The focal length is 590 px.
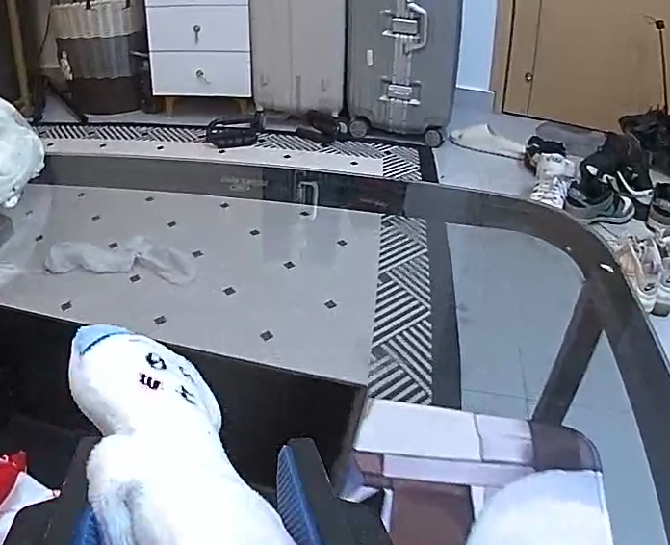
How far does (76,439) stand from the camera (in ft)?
0.81

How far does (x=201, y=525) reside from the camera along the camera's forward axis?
85 millimetres

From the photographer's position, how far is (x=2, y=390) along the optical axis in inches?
9.59

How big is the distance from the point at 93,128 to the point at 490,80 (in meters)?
1.53

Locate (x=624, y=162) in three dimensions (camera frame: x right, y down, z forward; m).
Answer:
(0.943, -0.354, 1.714)

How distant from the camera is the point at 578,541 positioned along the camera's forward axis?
24.0cm

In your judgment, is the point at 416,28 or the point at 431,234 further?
the point at 416,28

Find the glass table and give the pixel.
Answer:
(505, 282)

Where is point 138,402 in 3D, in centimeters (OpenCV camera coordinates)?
(-3.9, 2.6, 11.3)

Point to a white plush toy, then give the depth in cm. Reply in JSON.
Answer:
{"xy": [178, 523], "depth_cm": 8.5}

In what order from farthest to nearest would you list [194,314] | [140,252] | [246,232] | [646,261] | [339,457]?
[646,261] → [246,232] → [140,252] → [194,314] → [339,457]

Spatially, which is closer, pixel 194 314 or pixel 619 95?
pixel 194 314

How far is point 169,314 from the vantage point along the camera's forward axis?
0.36 meters

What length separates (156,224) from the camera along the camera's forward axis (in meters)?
0.46

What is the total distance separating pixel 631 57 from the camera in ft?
6.76

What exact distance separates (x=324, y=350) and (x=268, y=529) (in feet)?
0.84

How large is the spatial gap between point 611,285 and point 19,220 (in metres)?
0.49

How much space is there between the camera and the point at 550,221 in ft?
1.72

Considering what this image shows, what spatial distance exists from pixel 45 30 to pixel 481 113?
5.661 ft
